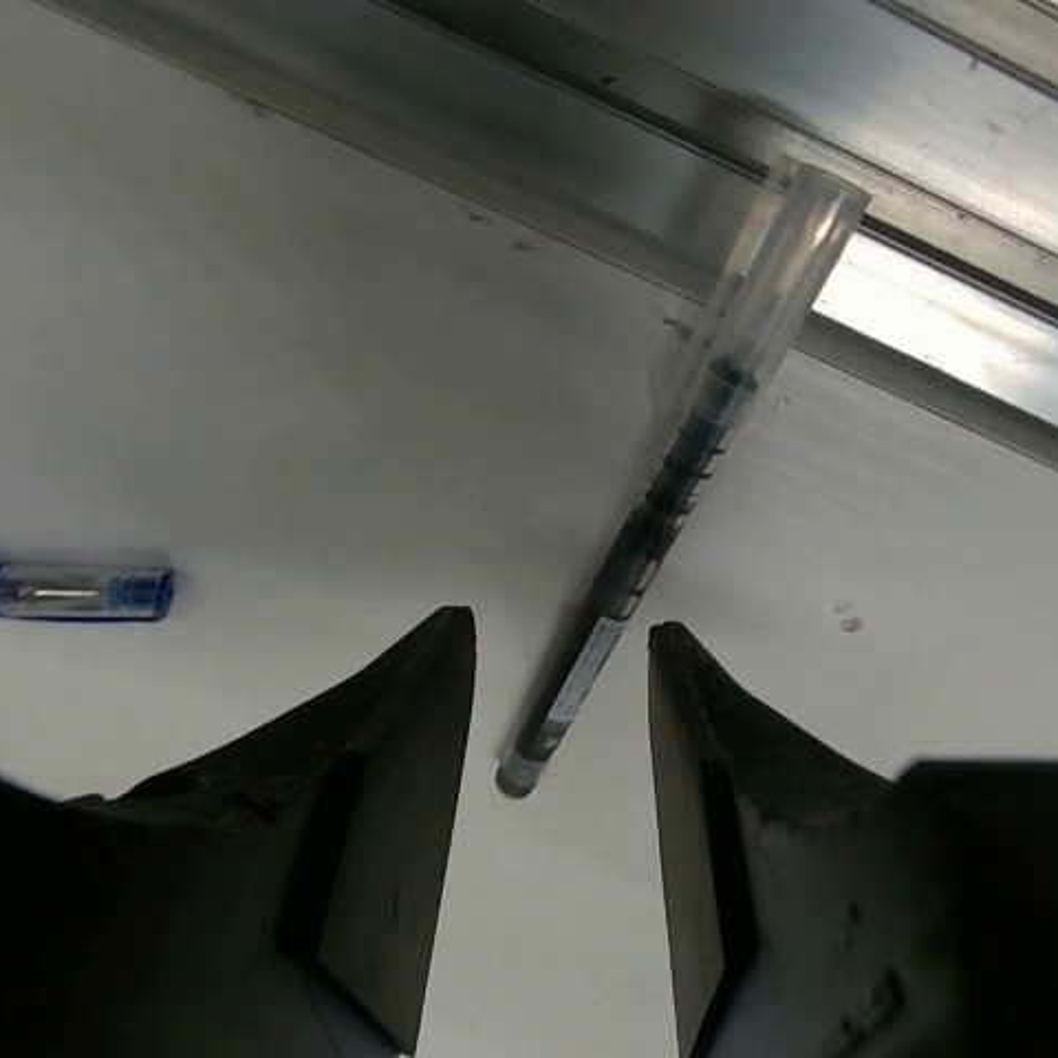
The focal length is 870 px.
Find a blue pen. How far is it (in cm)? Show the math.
Position in the image: (3, 589)
Endpoints: (28, 619), (31, 564)
Size in pixels = √((31 − 28)² + (619 − 564)²) = 55 px
Real size ≈ 1.2 cm
Depth = focal length × real size ÷ size in pixels = 870 × 1.2 ÷ 55 = 19.0 cm
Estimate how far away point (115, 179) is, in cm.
13.5
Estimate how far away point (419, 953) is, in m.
0.11
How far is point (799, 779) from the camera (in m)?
0.08
